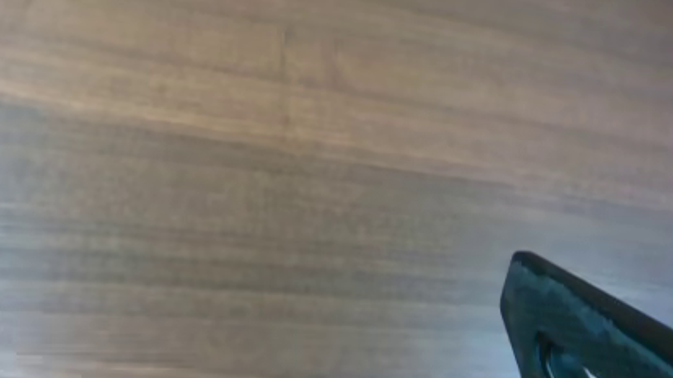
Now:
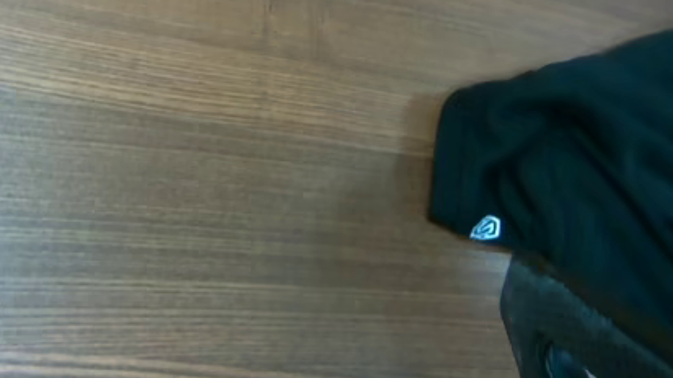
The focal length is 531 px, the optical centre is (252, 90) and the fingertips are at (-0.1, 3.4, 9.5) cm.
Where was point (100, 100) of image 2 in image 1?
[129, 119]
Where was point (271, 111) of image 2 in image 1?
[295, 132]
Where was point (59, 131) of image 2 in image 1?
[90, 146]
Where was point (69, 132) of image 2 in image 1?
[99, 148]
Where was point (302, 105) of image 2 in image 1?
[324, 127]
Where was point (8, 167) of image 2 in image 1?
[40, 177]
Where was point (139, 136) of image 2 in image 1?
[168, 152]
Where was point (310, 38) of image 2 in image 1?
[326, 70]
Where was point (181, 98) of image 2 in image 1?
[208, 119]
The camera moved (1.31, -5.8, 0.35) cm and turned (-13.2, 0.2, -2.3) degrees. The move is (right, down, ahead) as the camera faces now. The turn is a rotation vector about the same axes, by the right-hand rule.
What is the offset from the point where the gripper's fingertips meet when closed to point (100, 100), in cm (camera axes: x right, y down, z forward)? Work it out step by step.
Same point in image 1: (129, 119)
Lens distortion: small
Corrected for the turn = (129, 119) rotated by (13.2, -0.2, 2.3) degrees = (127, -9)
Parallax in y = -9 − 100 = -109 px
Pixels from centre = -9 − 90 = -99 px
Depth = (focal length × move down − pixels from centre × move ahead) ÷ parallax = (531 × (-5.8) − (-99) × 0.35) ÷ (-109) = (-3079.8 − (-34.65)) ÷ (-109) = -3045.15 ÷ (-109) = 27.9 cm
Right of the camera = (x − centre x) × depth ÷ focal length = (100 − 252) × 27.9 ÷ 531 = -8.0 cm
Down from the camera = (y − centre y) × depth ÷ focal length = (100 − 90) × 27.9 ÷ 531 = 0.5 cm
Offset = (right, down, depth) − fingertips = (-8.0, 0.5, 27.9) − (-0.1, 3.4, 9.5) = (-7.9, -2.9, 18.4) cm
Between the fingers? no
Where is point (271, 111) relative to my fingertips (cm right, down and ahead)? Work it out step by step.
Same point in image 1: (295, 132)
Lens distortion: small
Corrected for the turn = (295, 132) rotated by (13.2, -0.2, 2.3) degrees = (294, 11)
Parallax in y = 11 − 111 = -100 px
Pixels from centre = 11 − 90 = -79 px
Depth = (focal length × move down − pixels from centre × move ahead) ÷ parallax = (531 × (-5.8) − (-79) × 0.35) ÷ (-100) = (-3079.8 − (-27.65)) ÷ (-100) = -3052.15 ÷ (-100) = 30.5 cm
Right of the camera = (x − centre x) × depth ÷ focal length = (271 − 252) × 30.5 ÷ 531 = 1.1 cm
Down from the camera = (y − centre y) × depth ÷ focal length = (111 − 90) × 30.5 ÷ 531 = 1.2 cm
Offset = (right, down, depth) − fingertips = (1.1, 1.2, 30.5) − (-0.1, 3.4, 9.5) = (1.2, -2.2, 21.0) cm
Between the fingers? no
